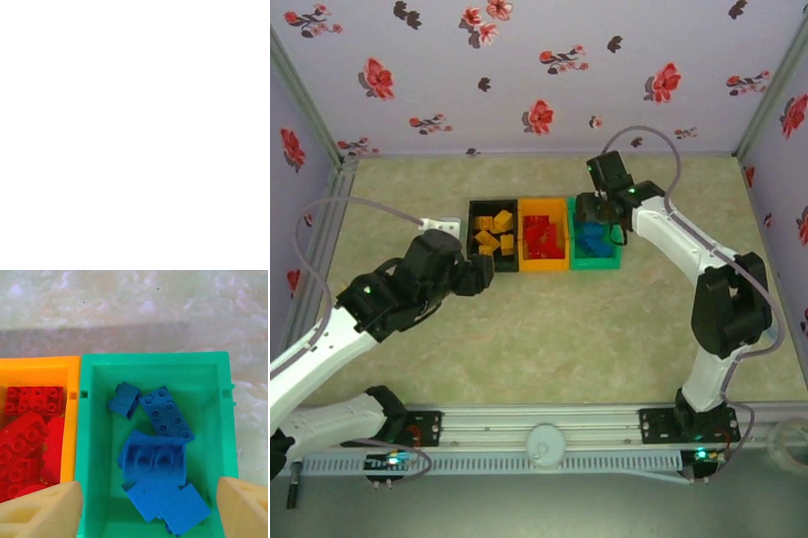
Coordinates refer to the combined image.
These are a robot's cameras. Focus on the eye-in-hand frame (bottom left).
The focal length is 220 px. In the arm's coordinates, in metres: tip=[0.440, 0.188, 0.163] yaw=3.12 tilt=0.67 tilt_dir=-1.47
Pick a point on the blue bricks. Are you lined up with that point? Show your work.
Blue bricks: at (154, 457)
Going straight down, the gripper lands at: (160, 471)
Error right in the picture ≈ -0.004 m
Error up in the picture ≈ 0.013 m
Picture right, in the arm's axes = (cos(yaw), sin(yaw)) = (cos(3.12), sin(3.12)) = (-1.000, 0.022)
Picture up, in the arm's axes = (-sin(yaw), cos(yaw)) = (-0.022, -1.000)
Move = error right · picture right + error up · picture up = -0.004 · (-1.000, 0.022) + 0.013 · (-0.022, -1.000) = (0.004, -0.013) m
Target = tip + move = (0.440, 0.188) + (0.004, -0.013) = (0.444, 0.175) m
Distance to move = √(0.004² + (-0.013)²) = 0.014 m
Lined up (within 0.02 m)? 0.014 < 0.02, so yes
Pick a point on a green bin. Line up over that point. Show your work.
Green bin: at (154, 359)
Going straight down, the gripper lands at: (160, 471)
Error right in the picture ≈ 0.001 m
Error up in the picture ≈ 0.090 m
Picture right, in the arm's axes = (cos(yaw), sin(yaw)) = (cos(3.12), sin(3.12)) = (-1.000, 0.022)
Picture up, in the arm's axes = (-sin(yaw), cos(yaw)) = (-0.022, -1.000)
Move = error right · picture right + error up · picture up = 0.001 · (-1.000, 0.022) + 0.090 · (-0.022, -1.000) = (-0.003, -0.090) m
Target = tip + move = (0.440, 0.188) + (-0.003, -0.090) = (0.437, 0.098) m
Distance to move = √((-0.003)² + (-0.090)²) = 0.090 m
Lined up before moving (within 0.02 m)? 0.090 ≥ 0.02, so no
